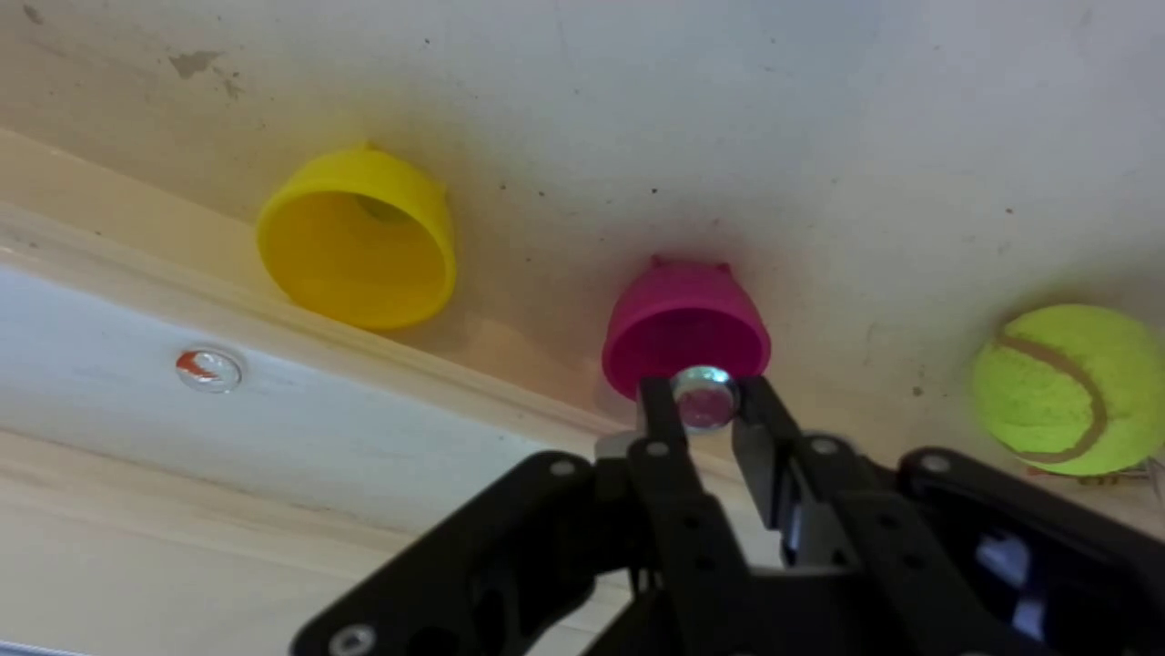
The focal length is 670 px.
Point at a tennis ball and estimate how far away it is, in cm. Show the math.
Pixel: (1069, 390)
Edge pixels: (1067, 304), (1067, 476)
Size in pixels = 476 - 304 = 172 px
True size ≈ 6.1 cm
Depth = focal length · true size / size in pixels = 670 · 6.1 / 172 = 23.8 cm
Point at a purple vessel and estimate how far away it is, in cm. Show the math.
Pixel: (687, 287)
Edge pixels: (605, 336), (755, 306)
Size in pixels = √((755 - 605)² + (336 - 306)²) = 153 px
True size ≈ 5.2 cm
Depth = focal length · true size / size in pixels = 670 · 5.2 / 153 = 22.8 cm
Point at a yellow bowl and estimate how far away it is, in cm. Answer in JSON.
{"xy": [359, 241], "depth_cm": 22.5}
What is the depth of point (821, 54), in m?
0.191
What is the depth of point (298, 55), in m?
0.192
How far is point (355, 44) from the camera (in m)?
0.190
